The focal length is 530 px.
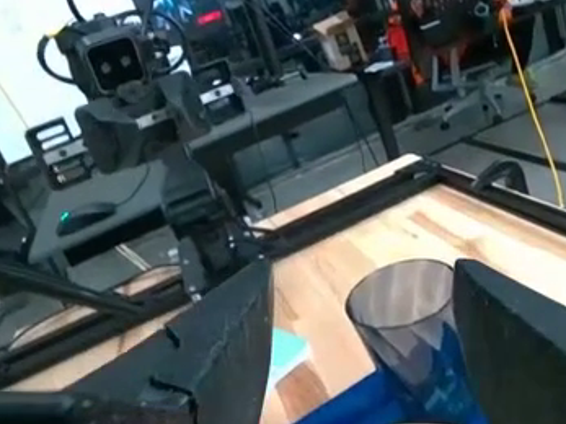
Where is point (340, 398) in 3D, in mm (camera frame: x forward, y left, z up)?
(464, -51, -162)

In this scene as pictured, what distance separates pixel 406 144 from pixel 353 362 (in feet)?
10.57

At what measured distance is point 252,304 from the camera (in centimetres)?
8.3

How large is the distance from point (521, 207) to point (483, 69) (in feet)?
10.41

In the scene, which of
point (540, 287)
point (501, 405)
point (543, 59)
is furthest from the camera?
point (543, 59)

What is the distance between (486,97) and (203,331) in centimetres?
374.4

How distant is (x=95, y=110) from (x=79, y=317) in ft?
1.63

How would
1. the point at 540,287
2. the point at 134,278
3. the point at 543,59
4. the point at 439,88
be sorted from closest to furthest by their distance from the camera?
the point at 540,287 → the point at 134,278 → the point at 439,88 → the point at 543,59

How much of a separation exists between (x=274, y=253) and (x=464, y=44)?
85.58 inches

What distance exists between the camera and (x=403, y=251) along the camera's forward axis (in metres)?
0.70

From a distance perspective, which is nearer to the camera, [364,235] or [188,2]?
[364,235]

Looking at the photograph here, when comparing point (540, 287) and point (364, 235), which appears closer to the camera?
point (540, 287)

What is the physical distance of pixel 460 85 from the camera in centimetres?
350.1

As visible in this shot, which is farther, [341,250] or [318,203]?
[318,203]

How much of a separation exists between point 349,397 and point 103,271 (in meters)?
0.77

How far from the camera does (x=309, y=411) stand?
46.3 cm

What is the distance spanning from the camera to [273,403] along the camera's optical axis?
52.9 centimetres

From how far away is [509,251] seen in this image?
60.8cm

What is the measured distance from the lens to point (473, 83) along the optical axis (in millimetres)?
3529

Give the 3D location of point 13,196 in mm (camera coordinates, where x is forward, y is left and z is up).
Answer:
(3209, 1574, 94)

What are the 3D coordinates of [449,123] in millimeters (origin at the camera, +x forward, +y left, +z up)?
(3568, -1154, 615)

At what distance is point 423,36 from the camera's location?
2.44 metres

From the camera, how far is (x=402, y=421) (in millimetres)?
446
